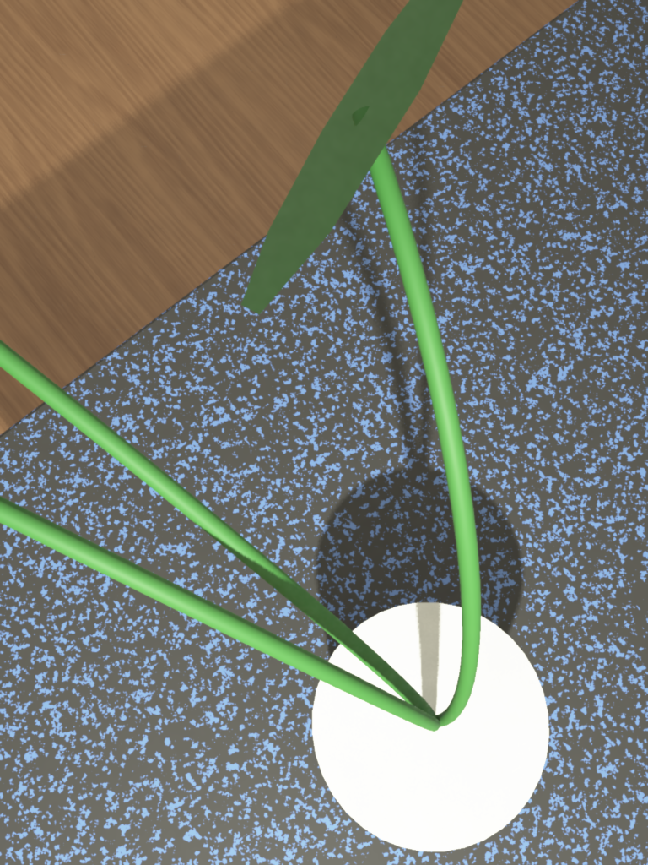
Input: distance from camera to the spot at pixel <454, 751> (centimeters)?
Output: 31 cm.
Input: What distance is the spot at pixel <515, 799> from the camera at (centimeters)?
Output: 30 cm.
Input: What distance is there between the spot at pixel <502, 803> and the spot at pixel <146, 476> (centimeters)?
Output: 20 cm.
